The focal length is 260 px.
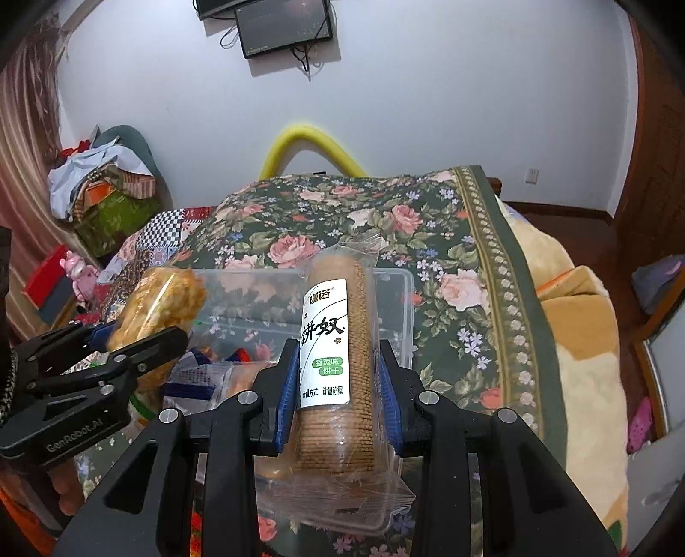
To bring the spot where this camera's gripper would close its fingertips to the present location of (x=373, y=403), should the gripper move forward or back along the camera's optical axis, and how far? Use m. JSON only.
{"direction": "back", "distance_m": 0.037}

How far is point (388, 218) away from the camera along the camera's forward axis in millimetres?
372

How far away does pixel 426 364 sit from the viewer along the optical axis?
20.2cm

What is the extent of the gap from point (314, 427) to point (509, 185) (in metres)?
1.61

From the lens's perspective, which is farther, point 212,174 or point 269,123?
point 212,174

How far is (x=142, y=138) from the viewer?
104.8 centimetres

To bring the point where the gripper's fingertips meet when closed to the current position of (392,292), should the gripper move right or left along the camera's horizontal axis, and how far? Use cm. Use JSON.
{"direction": "right", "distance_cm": 3.8}

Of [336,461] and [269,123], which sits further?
[269,123]

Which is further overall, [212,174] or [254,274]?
[212,174]

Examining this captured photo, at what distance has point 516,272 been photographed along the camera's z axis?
0.25m

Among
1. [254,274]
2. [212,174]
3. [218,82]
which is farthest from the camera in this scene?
[212,174]

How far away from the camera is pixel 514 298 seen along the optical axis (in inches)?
8.80

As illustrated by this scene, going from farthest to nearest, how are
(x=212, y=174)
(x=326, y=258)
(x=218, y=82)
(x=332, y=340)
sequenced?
1. (x=212, y=174)
2. (x=218, y=82)
3. (x=326, y=258)
4. (x=332, y=340)

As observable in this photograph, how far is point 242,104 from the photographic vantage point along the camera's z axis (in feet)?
3.30

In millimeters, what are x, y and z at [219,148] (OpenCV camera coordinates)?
(-610, -720, 1172)

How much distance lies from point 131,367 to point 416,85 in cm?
131.3

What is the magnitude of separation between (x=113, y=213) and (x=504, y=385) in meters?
1.63

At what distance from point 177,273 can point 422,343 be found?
7.77 inches

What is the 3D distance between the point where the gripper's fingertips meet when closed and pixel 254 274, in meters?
0.11

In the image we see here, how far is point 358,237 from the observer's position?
1.180 feet

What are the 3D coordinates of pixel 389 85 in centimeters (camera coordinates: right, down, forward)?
(24.1, -88.5, 91.5)

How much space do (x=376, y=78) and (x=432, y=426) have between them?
1273 mm

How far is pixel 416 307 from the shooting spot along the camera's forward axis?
0.799 ft

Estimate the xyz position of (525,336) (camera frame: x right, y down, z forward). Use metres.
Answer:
(0.170, 0.047, 0.190)

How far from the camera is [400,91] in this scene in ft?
3.05

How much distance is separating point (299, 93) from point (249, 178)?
537mm

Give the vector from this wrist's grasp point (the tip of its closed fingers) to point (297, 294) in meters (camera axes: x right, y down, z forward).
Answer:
(-0.031, -0.028, 0.086)
